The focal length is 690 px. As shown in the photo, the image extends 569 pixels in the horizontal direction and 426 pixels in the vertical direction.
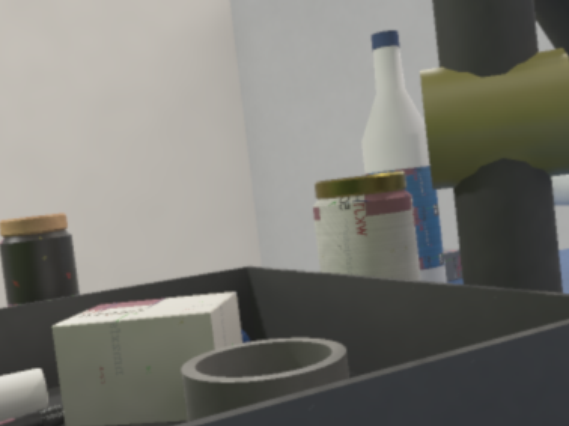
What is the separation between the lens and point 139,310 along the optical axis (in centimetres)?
46.4

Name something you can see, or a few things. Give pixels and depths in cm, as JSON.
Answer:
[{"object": "box", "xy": [137, 357], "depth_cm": 43.5}]

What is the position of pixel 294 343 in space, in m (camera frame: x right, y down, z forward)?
(0.006, 0.079, 0.412)

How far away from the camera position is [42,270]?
570mm

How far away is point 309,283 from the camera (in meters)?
0.547

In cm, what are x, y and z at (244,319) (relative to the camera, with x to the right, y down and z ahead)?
(-3.8, 10.1, 64.3)

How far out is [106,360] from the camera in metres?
0.438

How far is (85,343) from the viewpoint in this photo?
43.9cm

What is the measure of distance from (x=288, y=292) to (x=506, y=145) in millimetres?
232

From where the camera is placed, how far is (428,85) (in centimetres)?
43.6

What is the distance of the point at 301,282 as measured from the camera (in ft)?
1.828

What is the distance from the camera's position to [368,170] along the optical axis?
76.6 cm
